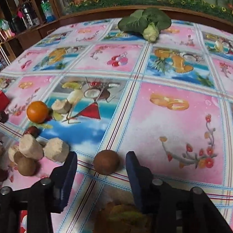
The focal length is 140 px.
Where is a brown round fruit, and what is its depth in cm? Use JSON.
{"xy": [107, 161], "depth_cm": 12.1}
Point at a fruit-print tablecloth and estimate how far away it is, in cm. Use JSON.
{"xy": [182, 129], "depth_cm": 13.9}
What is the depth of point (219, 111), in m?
0.139
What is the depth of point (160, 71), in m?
0.208
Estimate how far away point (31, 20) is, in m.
1.269
